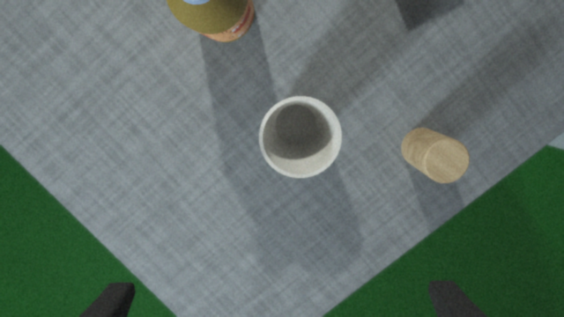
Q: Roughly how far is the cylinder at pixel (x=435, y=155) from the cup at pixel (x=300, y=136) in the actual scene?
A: 133 millimetres
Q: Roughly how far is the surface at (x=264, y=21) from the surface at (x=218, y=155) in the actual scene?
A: 142 millimetres
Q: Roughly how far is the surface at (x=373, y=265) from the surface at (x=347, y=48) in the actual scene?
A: 235 millimetres
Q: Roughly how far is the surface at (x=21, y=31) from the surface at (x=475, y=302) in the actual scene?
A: 1414 millimetres
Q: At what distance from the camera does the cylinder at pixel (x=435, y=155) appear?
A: 362 millimetres
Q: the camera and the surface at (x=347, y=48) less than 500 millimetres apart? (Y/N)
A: Y
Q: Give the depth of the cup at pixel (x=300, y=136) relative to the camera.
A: 424 millimetres
